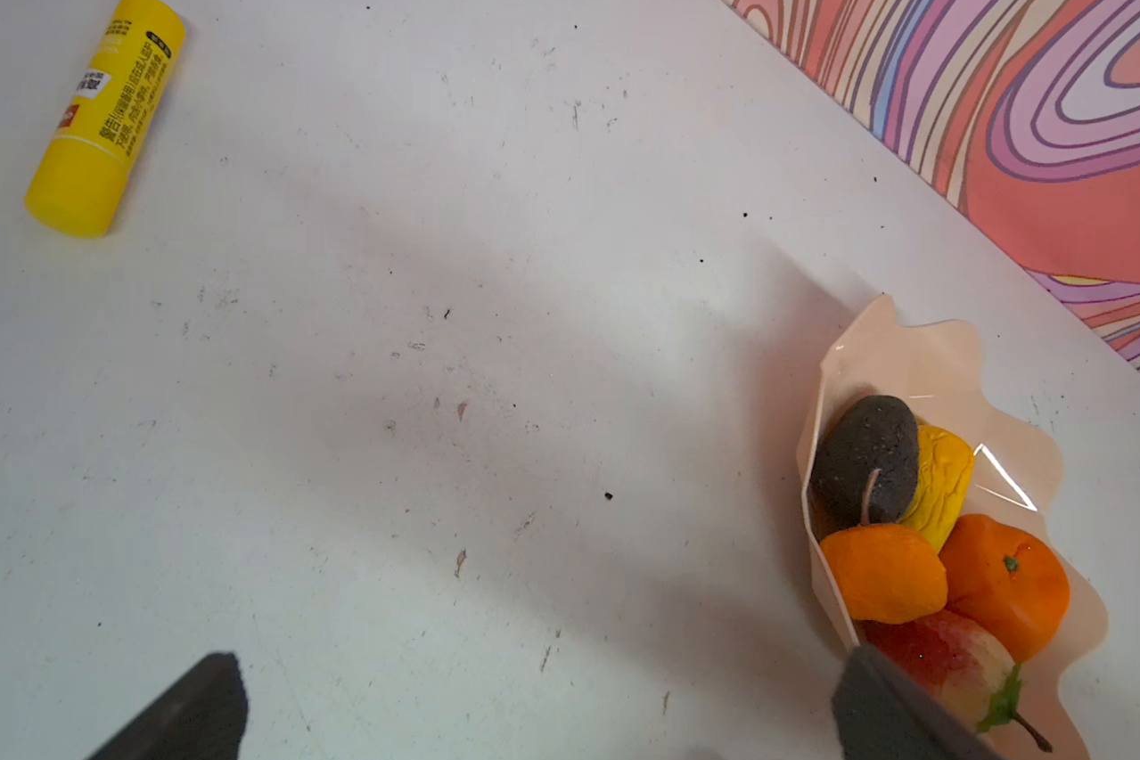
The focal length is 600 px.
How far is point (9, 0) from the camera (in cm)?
24.3
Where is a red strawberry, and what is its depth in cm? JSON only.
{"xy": [953, 660], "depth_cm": 29.6}
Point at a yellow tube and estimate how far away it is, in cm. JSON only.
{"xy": [105, 110], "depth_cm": 22.4}
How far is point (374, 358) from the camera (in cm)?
27.1
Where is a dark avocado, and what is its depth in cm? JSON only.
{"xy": [862, 462], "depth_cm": 32.9}
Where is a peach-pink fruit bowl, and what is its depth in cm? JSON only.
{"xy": [901, 342], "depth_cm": 39.4}
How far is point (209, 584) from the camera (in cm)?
21.8
